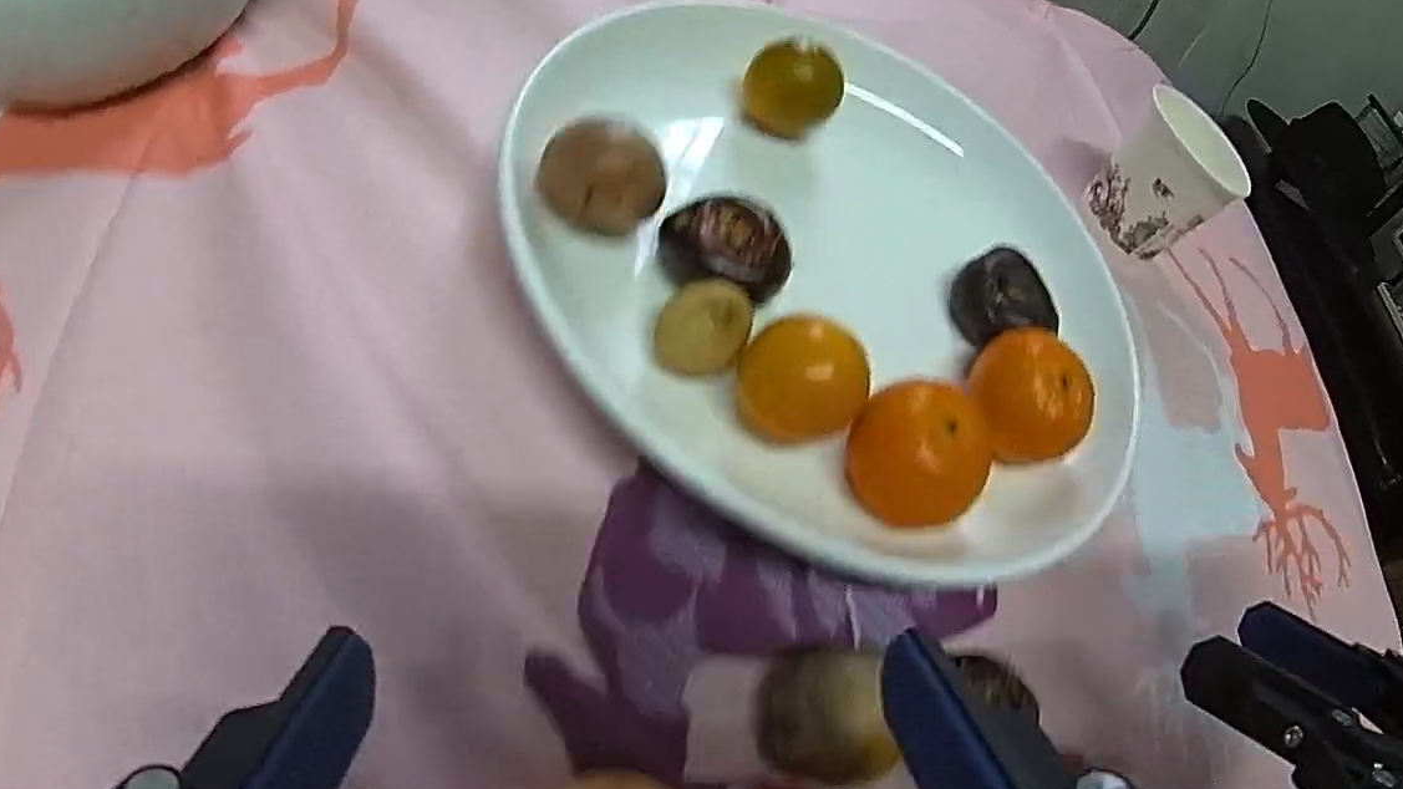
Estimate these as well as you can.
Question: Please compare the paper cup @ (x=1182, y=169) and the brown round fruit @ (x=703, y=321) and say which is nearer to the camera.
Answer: the brown round fruit

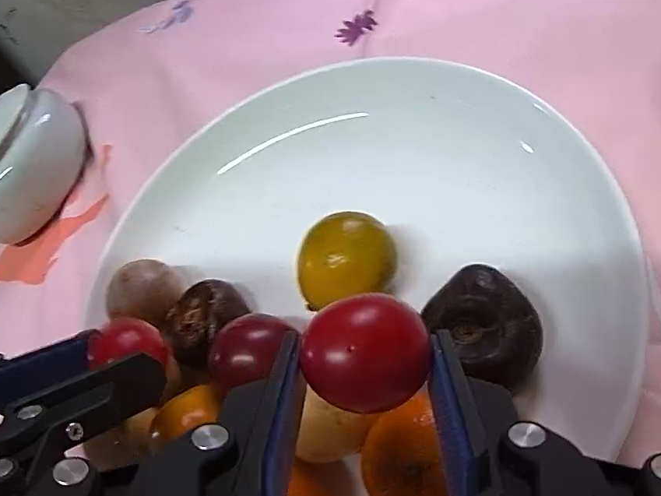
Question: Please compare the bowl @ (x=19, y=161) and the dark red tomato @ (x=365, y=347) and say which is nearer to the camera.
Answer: the dark red tomato

